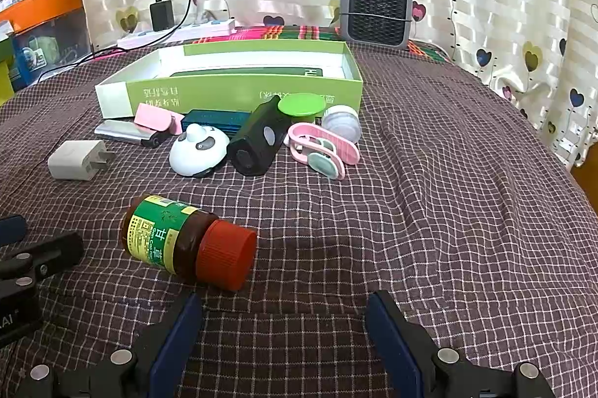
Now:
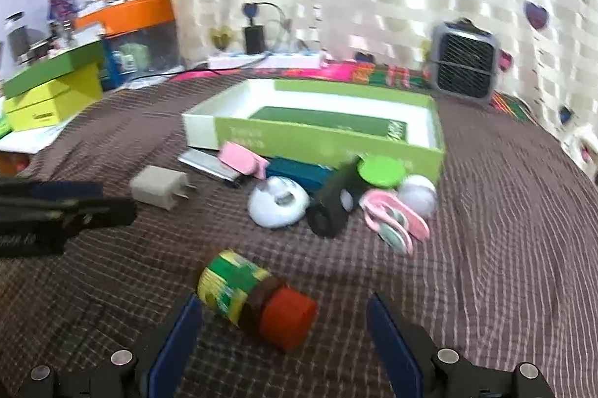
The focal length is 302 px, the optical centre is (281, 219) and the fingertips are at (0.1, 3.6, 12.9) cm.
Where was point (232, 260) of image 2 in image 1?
[158, 201]
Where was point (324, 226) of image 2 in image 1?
[249, 164]
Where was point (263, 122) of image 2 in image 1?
[177, 78]
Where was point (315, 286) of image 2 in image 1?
[249, 220]
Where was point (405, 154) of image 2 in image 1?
[325, 90]
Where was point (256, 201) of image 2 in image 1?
[176, 152]
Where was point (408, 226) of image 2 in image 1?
[336, 151]
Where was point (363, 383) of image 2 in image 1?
[326, 312]
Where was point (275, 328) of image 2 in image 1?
[215, 268]
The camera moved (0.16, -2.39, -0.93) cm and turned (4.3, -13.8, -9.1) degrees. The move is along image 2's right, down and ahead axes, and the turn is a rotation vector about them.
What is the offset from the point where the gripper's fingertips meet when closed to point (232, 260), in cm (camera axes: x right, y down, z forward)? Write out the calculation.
In image 1: (158, 201)
Lens distortion: small
With the camera's turn undone = (158, 201) rotated by (-4.3, 13.8, 9.1) degrees = (239, 212)
Shift in y = 212 - 260 = -48 px
Pixels from centre = 212 - 219 = -7 px
Depth = (focal length × move down - pixels from centre × move ahead) / shift = (302 × (-2.39) - (-7) × (-0.93)) / (-48) = (-721.78 - 6.51) / (-48) = -728.29 / (-48) = 15.2 cm
Right of the camera = (x - centre x) × depth / focal length = (232 - 281) × 15.2 / 302 = -2.5 cm
Down from the camera = (y - centre y) × depth / focal length = (260 - 219) × 15.2 / 302 = 2.1 cm
Offset = (right, down, depth) - fingertips = (-2.5, 2.1, 15.2) - (0.1, 3.6, 12.9) = (-2.6, -1.5, 2.3) cm
Would the fingertips close on that exact spot? no
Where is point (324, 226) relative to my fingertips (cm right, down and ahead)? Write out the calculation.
In image 1: (249, 164)
Lens distortion: small
With the camera's turn undone = (249, 164) rotated by (-4.3, 13.8, 9.1) degrees = (329, 188)
Shift in y = 188 - 226 = -38 px
Pixels from centre = 188 - 219 = -31 px
Depth = (focal length × move down - pixels from centre × move ahead) / shift = (302 × (-2.39) - (-31) × (-0.93)) / (-38) = (-721.78 - 28.83) / (-38) = -750.61 / (-38) = 19.8 cm
Right of the camera = (x - centre x) × depth / focal length = (324 - 281) × 19.8 / 302 = 2.8 cm
Down from the camera = (y - centre y) × depth / focal length = (226 - 219) × 19.8 / 302 = 0.5 cm
Offset = (right, down, depth) - fingertips = (2.8, 0.5, 19.8) - (0.1, 3.6, 12.9) = (2.7, -3.1, 6.9) cm
Would the fingertips close on that exact spot? no
